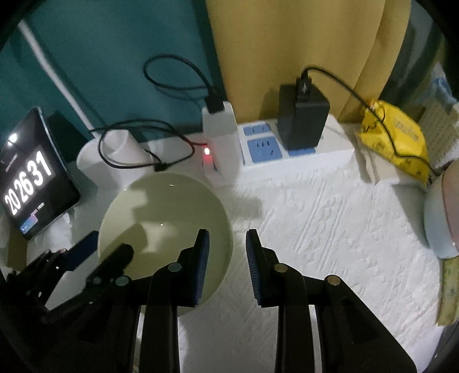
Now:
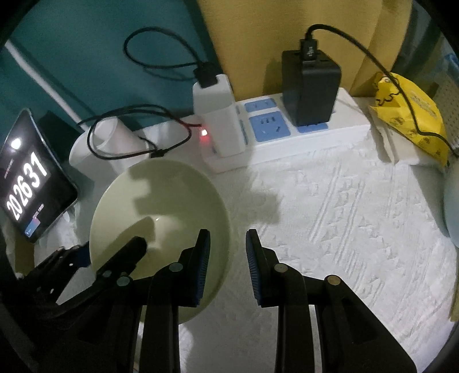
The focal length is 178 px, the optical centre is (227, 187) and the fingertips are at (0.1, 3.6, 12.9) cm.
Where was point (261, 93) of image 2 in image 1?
[258, 117]
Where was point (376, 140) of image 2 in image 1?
[359, 163]
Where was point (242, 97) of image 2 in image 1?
[241, 120]
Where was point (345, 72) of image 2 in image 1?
[334, 103]
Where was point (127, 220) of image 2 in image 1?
[129, 225]
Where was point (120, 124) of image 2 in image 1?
[130, 137]
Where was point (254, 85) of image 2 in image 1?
[253, 110]
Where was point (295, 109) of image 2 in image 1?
[287, 136]
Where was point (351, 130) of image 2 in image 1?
[337, 154]
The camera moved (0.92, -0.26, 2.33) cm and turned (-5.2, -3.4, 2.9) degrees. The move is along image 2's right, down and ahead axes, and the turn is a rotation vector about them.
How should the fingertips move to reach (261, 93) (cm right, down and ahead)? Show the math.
In image 1: (258, 117)
Lens distortion: too large to triangulate
Depth by eye ≈ 18.0 cm
Right of the camera ≈ 3.9 cm
Down from the camera ≈ -10.7 cm
Offset = (right, down, depth) - fingertips = (3.9, -10.7, 18.0) - (0.1, 3.6, 12.9) = (3.8, -14.3, 5.1) cm
Would the fingertips close on that exact spot? no
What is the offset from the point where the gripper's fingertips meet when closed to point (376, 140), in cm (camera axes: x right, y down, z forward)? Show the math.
In image 1: (359, 163)
Lens distortion: too large to triangulate
Depth by eye ≈ 15.3 cm
Right of the camera ≈ 18.1 cm
Down from the camera ≈ -5.7 cm
Offset = (right, down, depth) - fingertips = (18.1, -5.7, 15.3) - (0.1, 3.6, 12.9) = (18.0, -9.3, 2.4) cm
Would the fingertips close on that exact spot? no
